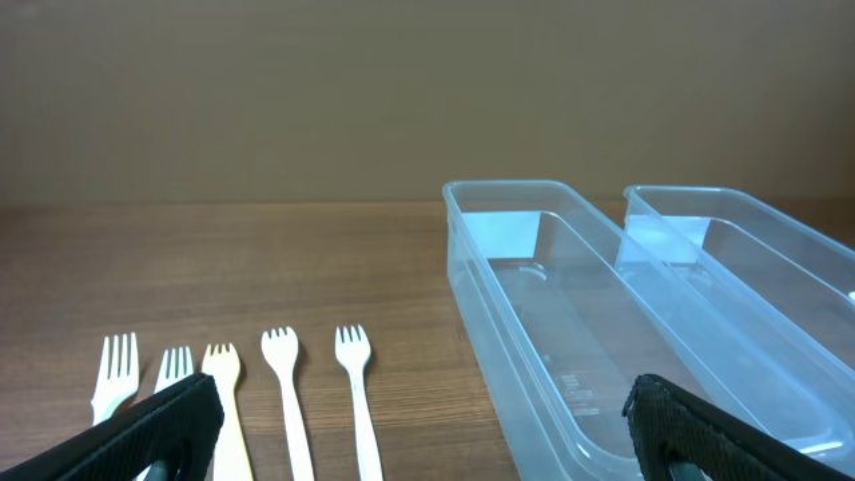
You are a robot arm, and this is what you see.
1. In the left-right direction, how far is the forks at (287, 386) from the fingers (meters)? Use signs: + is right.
-0.104
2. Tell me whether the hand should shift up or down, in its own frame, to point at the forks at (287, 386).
down
